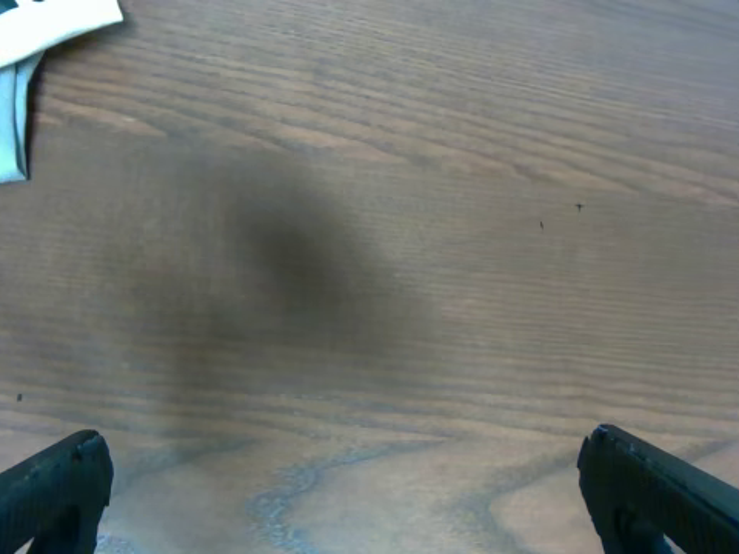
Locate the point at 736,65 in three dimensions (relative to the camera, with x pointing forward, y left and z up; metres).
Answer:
(0.479, -0.343, 0.198)

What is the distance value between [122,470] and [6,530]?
196 mm

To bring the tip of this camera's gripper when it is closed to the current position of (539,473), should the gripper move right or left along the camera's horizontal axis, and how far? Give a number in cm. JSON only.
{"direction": "right", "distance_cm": 10.3}

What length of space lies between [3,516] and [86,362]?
211mm

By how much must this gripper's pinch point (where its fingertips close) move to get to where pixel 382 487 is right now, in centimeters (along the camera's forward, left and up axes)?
(17.1, -1.2, -7.8)

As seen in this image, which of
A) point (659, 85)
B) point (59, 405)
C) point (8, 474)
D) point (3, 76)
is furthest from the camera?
point (659, 85)

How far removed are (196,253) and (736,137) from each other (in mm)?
456

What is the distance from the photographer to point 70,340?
25.2cm

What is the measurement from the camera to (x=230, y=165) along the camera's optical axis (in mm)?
312

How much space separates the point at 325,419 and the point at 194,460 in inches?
2.76

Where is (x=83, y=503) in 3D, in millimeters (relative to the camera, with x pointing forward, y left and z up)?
(84, 50, -40)

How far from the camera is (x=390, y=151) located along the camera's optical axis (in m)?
0.346

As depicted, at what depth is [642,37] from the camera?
46.1 cm

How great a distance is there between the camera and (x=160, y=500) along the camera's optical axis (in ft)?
0.778

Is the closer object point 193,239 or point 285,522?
point 285,522

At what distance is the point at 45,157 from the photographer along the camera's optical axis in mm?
284

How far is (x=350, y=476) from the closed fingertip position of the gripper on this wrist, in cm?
18.3

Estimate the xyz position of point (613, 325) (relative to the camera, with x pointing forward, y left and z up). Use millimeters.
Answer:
(339, -162, -32)

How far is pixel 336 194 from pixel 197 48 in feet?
0.471

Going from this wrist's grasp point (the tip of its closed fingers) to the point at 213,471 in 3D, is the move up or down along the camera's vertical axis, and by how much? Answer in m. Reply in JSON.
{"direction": "down", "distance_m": 0.064}

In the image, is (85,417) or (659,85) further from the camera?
(659,85)

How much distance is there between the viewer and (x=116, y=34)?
32.6cm

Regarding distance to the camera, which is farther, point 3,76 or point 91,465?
point 3,76

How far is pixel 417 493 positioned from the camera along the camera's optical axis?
0.269 meters

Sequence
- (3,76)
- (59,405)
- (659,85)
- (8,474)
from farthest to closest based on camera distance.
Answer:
(659,85)
(3,76)
(59,405)
(8,474)

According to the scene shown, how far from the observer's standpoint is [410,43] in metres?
0.388

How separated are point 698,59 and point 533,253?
0.293 meters
